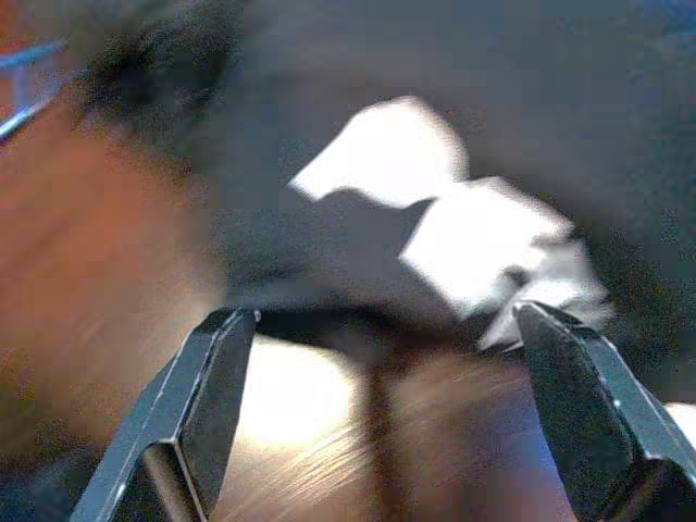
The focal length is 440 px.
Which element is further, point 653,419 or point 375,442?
point 375,442

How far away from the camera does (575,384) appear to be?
82 millimetres

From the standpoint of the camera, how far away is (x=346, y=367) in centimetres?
21.9

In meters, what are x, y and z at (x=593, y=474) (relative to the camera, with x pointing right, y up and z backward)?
(0.041, -0.036, -0.075)

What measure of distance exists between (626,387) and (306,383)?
167 millimetres

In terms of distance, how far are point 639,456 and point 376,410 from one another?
161mm

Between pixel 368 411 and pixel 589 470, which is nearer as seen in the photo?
pixel 589 470

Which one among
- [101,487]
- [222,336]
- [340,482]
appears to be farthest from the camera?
[340,482]

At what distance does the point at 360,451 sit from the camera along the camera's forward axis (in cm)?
21.2

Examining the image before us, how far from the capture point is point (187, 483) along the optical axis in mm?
70

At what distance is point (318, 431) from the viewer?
216 millimetres

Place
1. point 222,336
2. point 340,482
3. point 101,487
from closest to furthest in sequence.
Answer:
1. point 101,487
2. point 222,336
3. point 340,482

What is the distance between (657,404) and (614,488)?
15 mm

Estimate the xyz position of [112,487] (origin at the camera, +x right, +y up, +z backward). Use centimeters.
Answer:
(-3.3, -3.1, -6.0)

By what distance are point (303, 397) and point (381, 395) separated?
3.8 cm

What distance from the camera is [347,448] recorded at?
0.213 m

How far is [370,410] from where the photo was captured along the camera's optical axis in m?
0.215

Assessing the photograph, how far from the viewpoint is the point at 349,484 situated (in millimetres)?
209

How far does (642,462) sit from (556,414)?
1.07 inches

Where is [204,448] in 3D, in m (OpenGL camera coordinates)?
(-0.025, -0.032, -0.075)

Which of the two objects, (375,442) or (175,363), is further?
(375,442)

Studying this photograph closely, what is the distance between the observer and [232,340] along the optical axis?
9.1 centimetres
